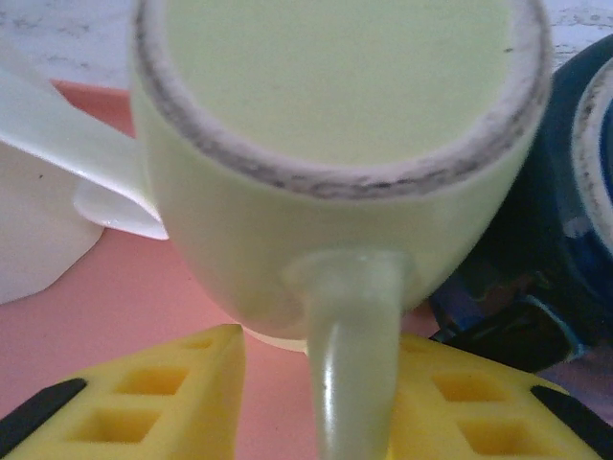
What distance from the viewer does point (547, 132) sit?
2.74 inches

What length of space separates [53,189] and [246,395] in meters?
0.091

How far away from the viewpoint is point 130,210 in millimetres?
126

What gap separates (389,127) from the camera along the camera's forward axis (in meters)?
0.045

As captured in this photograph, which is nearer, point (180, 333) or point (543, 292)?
point (543, 292)

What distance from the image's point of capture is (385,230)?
0.048 meters

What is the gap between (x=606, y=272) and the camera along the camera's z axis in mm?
60

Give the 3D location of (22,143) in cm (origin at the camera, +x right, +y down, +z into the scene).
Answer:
(-6.3, -1.9, 8.3)

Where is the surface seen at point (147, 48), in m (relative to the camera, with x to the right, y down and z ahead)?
(-0.020, -0.023, 0.048)

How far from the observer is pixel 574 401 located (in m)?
0.060

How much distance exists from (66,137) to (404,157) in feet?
0.267

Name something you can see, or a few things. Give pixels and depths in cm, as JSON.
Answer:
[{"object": "upturned mug", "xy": [335, 144], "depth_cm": 4.5}]

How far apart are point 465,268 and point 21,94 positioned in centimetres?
10.7

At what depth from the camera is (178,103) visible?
0.046 metres

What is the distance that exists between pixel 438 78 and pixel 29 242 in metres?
0.126

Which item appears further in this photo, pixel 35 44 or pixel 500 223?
pixel 35 44

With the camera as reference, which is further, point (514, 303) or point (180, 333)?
point (180, 333)

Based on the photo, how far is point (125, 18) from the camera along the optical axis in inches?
7.34
